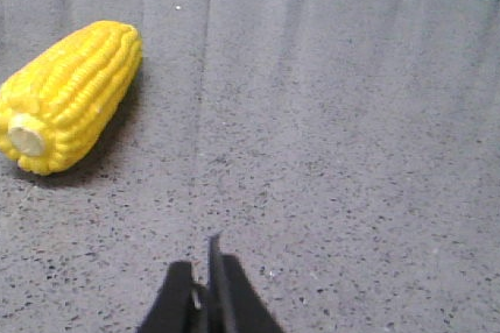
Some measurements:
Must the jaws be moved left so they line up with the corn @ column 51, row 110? yes
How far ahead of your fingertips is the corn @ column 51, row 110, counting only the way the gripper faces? 0.151 m
